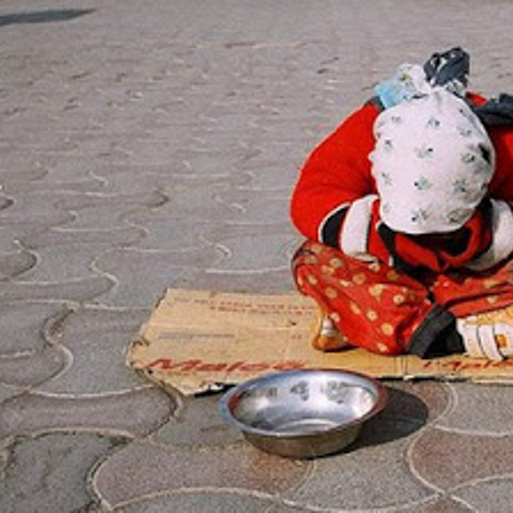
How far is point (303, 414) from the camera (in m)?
2.365
